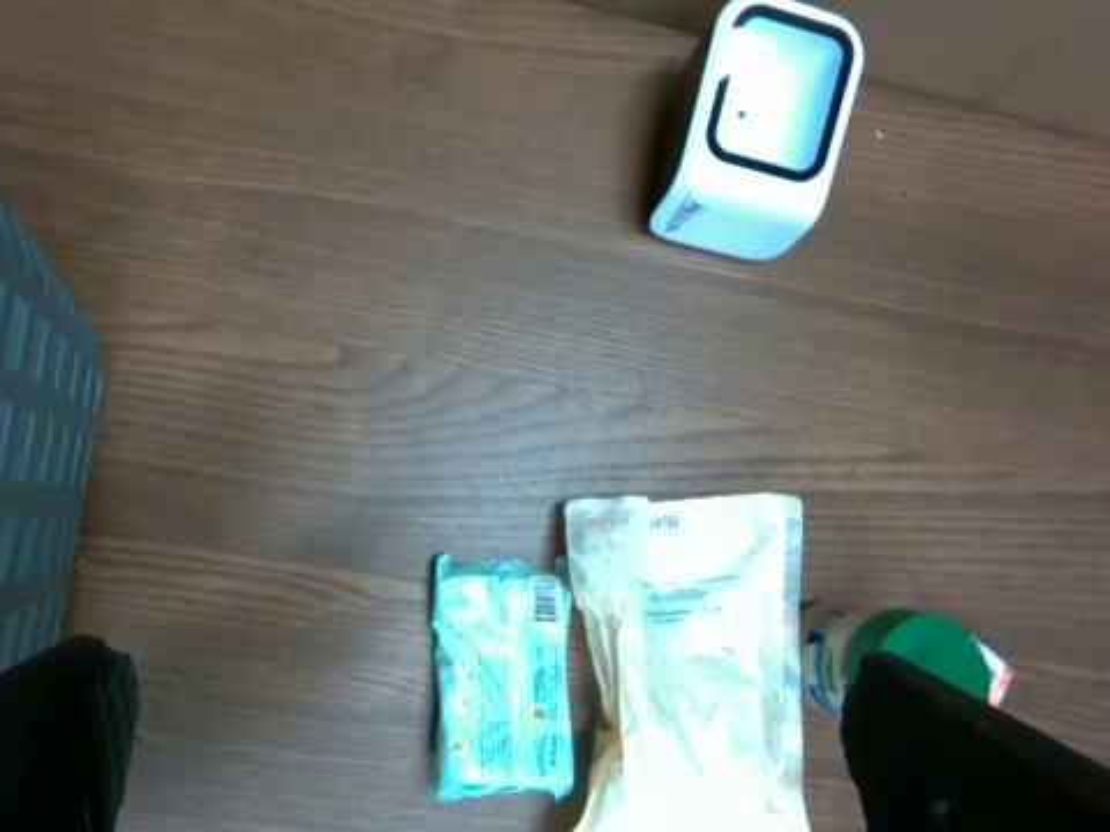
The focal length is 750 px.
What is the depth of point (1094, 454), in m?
0.506
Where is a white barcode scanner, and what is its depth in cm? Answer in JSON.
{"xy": [771, 77], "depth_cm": 41.4}
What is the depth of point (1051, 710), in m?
0.473
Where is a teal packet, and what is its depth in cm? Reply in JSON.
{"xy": [505, 602], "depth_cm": 40.3}
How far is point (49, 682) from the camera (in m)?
0.082
